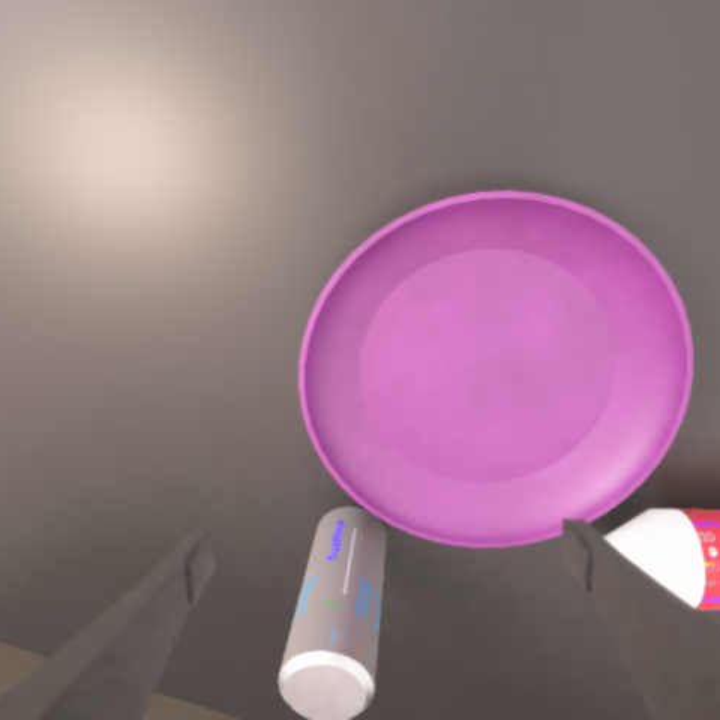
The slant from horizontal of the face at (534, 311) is 0°.
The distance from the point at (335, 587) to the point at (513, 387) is 0.17 m.
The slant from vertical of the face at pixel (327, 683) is 90°.
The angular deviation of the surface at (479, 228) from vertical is 61°.
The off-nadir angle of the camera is 22°.
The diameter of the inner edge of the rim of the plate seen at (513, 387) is 0.23 m.
